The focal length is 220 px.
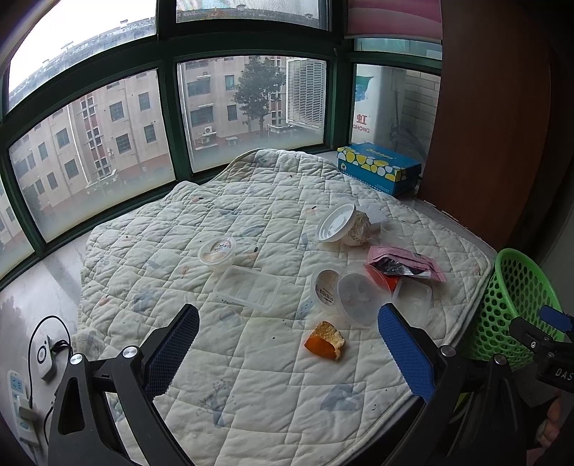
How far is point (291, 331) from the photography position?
282 millimetres

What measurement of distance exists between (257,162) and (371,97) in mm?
717

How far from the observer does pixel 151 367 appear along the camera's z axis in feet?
0.198

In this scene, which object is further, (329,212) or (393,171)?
(393,171)

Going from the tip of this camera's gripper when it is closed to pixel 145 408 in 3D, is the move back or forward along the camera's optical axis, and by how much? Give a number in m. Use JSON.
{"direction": "back", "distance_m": 0.091}

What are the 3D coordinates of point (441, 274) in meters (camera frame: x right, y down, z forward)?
(0.253, 0.050, 0.294)

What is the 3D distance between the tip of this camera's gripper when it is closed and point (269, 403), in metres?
0.168

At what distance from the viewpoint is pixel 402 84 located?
82.3cm

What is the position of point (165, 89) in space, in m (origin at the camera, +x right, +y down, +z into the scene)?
(-0.336, -0.427, 0.430)

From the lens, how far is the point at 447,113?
1.196 feet

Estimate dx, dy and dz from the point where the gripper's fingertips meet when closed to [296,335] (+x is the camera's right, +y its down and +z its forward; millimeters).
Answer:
(13, 88, 147)

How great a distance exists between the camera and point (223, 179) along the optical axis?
0.643 m

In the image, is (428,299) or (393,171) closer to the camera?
(428,299)

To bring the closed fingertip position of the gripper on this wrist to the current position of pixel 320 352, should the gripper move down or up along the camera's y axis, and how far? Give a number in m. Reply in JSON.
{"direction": "down", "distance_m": 0.096}

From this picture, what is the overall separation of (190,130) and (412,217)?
675mm

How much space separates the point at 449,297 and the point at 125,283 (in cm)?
59.1

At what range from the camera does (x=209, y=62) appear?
46.5 centimetres

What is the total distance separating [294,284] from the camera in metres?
0.343

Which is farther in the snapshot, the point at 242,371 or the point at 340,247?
the point at 340,247

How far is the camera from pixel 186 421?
0.178 metres

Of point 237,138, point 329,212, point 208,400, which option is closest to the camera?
point 208,400

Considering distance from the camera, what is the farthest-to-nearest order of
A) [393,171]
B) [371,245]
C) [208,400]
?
[393,171], [371,245], [208,400]

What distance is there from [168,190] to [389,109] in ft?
3.522

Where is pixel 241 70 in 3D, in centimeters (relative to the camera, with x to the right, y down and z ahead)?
(-14.5, -55.5, 53.5)

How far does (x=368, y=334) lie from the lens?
27.1cm

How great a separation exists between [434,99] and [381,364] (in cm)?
132.1

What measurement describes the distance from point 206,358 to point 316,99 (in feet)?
2.999
